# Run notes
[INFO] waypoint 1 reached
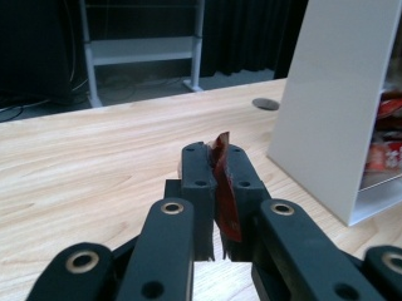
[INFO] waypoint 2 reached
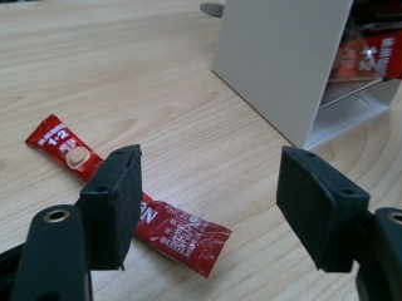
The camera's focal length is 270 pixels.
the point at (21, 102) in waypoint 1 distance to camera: 154.3 cm.
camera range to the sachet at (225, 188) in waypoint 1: 8.2 cm.
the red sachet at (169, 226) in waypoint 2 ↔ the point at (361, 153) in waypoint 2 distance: 18.0 cm.
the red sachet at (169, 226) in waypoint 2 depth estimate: 14.5 cm.
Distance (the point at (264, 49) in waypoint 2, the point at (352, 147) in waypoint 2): 11.2 cm.
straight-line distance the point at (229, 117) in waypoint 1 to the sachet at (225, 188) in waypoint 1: 35.7 cm.
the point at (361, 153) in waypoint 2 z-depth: 23.6 cm.
